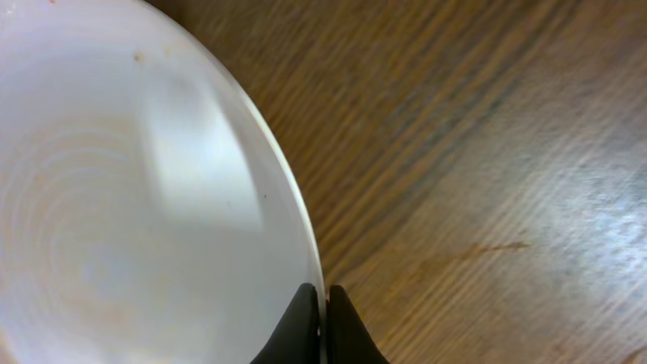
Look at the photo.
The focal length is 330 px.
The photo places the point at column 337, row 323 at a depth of 69 millimeters.
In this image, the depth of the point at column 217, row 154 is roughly 107 millimeters.
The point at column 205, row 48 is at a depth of 115 millimeters.
